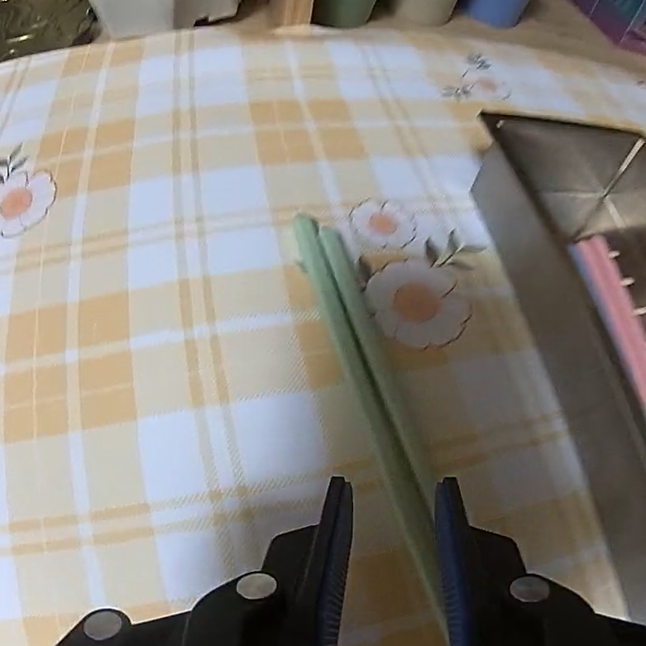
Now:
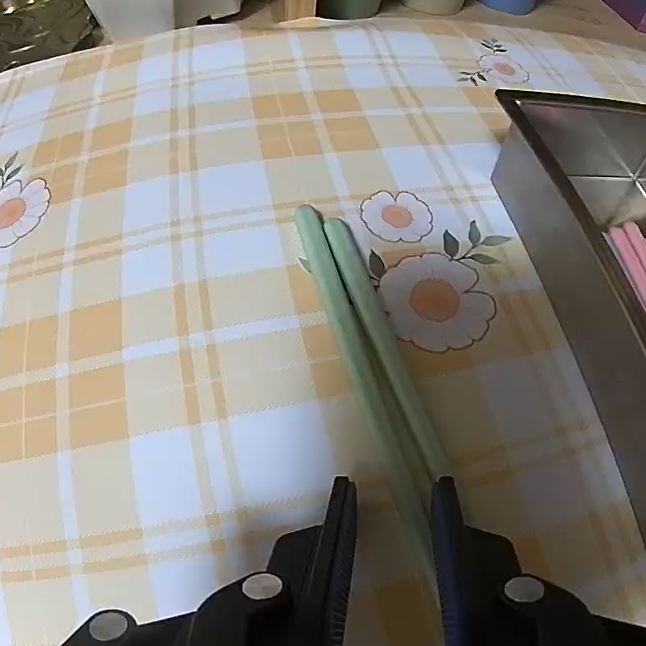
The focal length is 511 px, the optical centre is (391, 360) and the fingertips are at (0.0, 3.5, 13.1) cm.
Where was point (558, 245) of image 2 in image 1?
[530, 255]
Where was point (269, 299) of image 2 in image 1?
[267, 296]
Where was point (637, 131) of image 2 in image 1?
[609, 150]
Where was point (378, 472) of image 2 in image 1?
[364, 455]
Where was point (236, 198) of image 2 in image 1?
[236, 201]
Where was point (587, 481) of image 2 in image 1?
[550, 469]
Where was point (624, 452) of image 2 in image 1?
[584, 445]
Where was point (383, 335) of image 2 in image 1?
[369, 334]
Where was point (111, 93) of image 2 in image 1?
[113, 91]
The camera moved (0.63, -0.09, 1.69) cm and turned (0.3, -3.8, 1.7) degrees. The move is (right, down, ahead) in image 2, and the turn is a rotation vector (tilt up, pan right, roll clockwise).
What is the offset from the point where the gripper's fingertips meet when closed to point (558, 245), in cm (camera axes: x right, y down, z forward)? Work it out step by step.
Match in image 1: (530, 255)
Lens distortion: small
Corrected for the turn = (530, 255) rotated by (-0.3, 3.8, -1.7) degrees = (564, 251)
Shift in x = 564 - 558 = 6 px, too small to triangulate
Depth: about 15.7 cm
Right of the camera: about 5.5 cm
Down from the camera: about -3.8 cm
From the fingertips = (right, down, depth) - fingertips = (5.5, -3.8, 15.7) - (0.0, 3.5, 13.1) = (5.5, -7.3, 2.6) cm
Between the fingers? no
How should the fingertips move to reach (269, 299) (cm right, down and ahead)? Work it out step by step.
Match in image 1: (267, 296)
Lens distortion: small
Corrected for the turn = (267, 296) rotated by (-0.3, 3.8, -1.7) degrees = (301, 303)
Shift in x = 301 - 269 = 32 px
Pixels from centre = 301 - 391 = -90 px
Depth = (focal length * move right - pixels from centre * move ahead) / shift = (511 * 0.63 - (-90) * 1.69) / 32 = (321.93 - (-152.1)) / 32 = 474.03 / 32 = 14.8 cm
Right of the camera = (x - centre x) * depth / focal length = (269 - 391) * 14.8 / 511 = -3.5 cm
Down from the camera = (y - centre y) * depth / focal length = (299 - 360) * 14.8 / 511 = -1.8 cm
From the fingertips = (right, down, depth) - fingertips = (-3.5, -1.8, 14.8) - (0.0, 3.5, 13.1) = (-3.5, -5.3, 1.7) cm
Between the fingers? no
